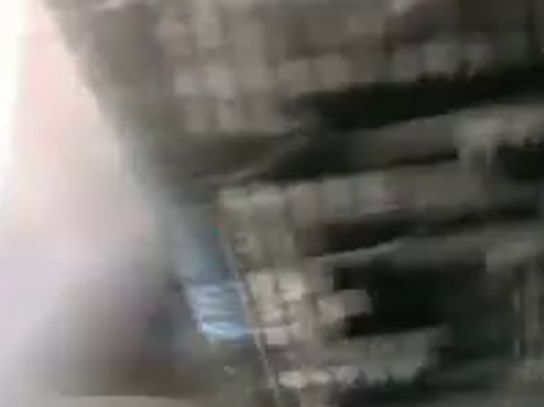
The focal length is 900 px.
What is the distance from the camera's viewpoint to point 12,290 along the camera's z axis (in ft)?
0.76

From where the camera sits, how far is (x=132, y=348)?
0.21 m

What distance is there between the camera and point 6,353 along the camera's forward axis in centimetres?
22.0

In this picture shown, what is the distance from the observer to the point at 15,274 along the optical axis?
23.7 centimetres

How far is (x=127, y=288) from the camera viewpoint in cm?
22.6

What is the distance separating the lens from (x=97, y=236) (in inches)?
9.43

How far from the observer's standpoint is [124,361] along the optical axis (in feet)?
0.69

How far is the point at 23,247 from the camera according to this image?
24.2 cm
